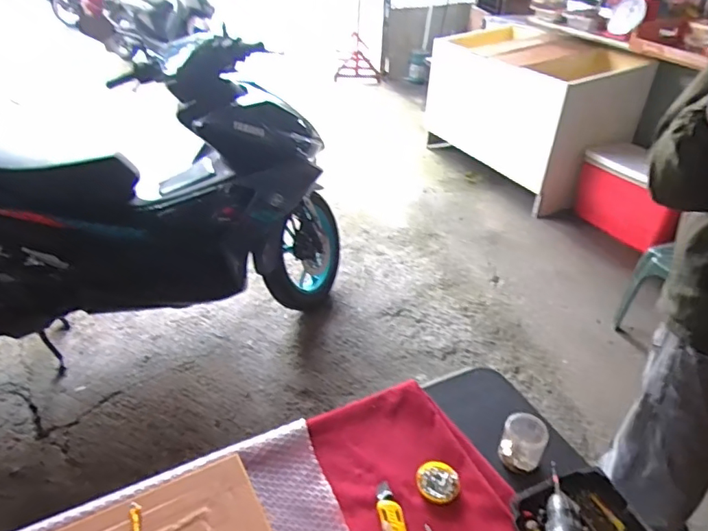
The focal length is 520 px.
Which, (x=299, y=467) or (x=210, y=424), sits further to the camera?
(x=210, y=424)

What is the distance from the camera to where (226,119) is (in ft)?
5.51

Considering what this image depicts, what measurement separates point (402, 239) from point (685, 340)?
80.20 inches

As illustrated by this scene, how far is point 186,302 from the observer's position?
223.2 cm

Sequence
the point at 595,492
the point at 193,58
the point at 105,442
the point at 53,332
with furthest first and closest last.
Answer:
the point at 53,332 → the point at 105,442 → the point at 193,58 → the point at 595,492

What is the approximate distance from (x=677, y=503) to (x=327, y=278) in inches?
66.29

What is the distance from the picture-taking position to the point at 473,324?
2.31 meters

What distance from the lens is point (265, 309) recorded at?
2366 millimetres

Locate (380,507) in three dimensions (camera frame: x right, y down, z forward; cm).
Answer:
(3.8, 34.8, 75.3)

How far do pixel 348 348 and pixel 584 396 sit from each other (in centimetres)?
92.6

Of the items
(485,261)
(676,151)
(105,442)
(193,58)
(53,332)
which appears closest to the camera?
(676,151)

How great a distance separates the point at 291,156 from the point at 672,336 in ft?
4.34

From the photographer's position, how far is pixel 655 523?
1.03 meters

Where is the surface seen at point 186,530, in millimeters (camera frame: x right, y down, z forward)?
(-223, 352, 696)

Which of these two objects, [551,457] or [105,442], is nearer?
[551,457]

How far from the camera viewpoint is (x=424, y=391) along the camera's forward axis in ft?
3.03

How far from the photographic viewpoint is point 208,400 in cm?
196.1

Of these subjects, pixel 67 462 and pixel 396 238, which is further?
pixel 396 238

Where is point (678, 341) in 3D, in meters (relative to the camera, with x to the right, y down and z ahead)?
(0.579, 0.137, 0.935)

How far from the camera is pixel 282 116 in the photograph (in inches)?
73.19

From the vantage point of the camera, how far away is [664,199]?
75.9 centimetres

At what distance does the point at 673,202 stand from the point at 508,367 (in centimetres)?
147.0

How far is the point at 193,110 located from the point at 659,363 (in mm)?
1420
